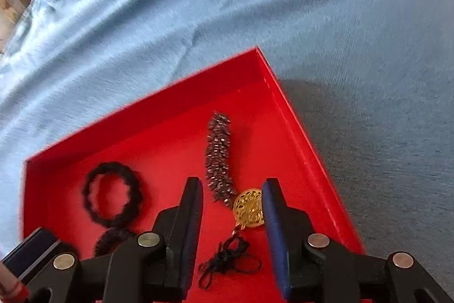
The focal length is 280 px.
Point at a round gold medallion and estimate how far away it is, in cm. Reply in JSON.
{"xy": [246, 207], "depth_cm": 17.4}
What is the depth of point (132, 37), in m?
0.310
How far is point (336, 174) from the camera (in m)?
0.175
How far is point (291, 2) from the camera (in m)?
0.273
